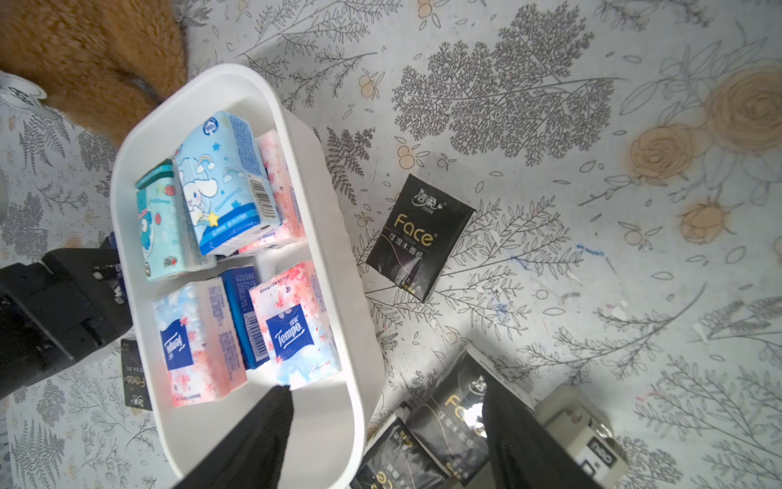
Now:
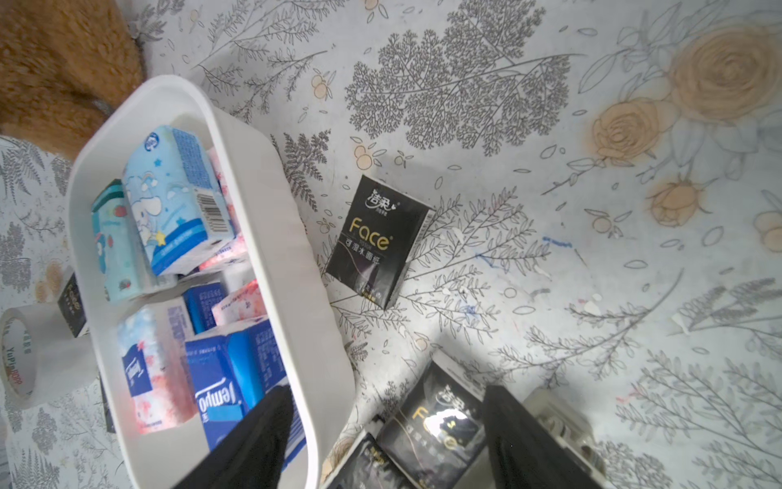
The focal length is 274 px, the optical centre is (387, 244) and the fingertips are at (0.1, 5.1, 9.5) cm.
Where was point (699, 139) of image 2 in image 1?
[729, 166]
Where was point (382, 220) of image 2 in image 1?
[427, 218]
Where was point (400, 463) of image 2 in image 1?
[429, 447]
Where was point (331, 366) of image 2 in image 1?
[368, 352]
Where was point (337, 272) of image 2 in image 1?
[378, 264]
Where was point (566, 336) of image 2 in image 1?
[593, 338]
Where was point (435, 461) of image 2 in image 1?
[464, 446]
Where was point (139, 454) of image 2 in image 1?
[173, 426]
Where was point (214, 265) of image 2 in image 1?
[253, 250]
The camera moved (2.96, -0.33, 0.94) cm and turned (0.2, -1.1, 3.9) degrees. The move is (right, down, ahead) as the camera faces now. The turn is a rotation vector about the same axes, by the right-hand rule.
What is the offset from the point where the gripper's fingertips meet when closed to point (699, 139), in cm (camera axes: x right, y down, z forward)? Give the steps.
Same point in image 1: (729, 166)
Lens distortion: small
Without the rotation = (729, 166) rotated by (-0.2, 1.1, -3.9) degrees = (736, 141)
Disparity in x = 736 - 699 = 37 px
Pixels from centre = 736 - 387 = 349 px
Depth = (focal length * move right - pixels from centre * move ahead) / disparity = (274 * 2.96 - 349 * 0.94) / 37 = (811.04 - 328.06) / 37 = 482.98 / 37 = 13.1 cm
Right of the camera: about 15.0 cm
Down from the camera: about -4.7 cm
Offset = (right, down, depth) - fingertips = (15.0, -4.7, 13.1) - (0.1, 5.1, 9.5) = (14.9, -9.8, 3.6) cm
Is that point where the fingertips would close? no
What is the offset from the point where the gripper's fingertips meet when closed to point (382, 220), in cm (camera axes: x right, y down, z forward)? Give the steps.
Same point in image 1: (427, 218)
Lens distortion: small
Without the rotation = (427, 218) rotated by (-0.2, 1.1, -3.9) degrees = (431, 216)
Disparity in x = 431 - 382 = 49 px
Pixels from centre = 431 - 387 = 44 px
Depth = (focal length * move right - pixels from centre * move ahead) / disparity = (274 * 2.96 - 44 * 0.94) / 49 = (811.04 - 41.36) / 49 = 769.68 / 49 = 15.7 cm
Right of the camera = (x - centre x) * depth / focal length = (382 - 387) * 15.7 / 274 = -0.3 cm
Down from the camera = (y - centre y) * depth / focal length = (220 - 244) * 15.7 / 274 = -1.4 cm
Offset = (right, down, depth) - fingertips = (-0.3, -1.4, 15.7) - (0.1, 5.1, 9.5) = (-0.4, -6.5, 6.2) cm
Is that point where the fingertips would close? no
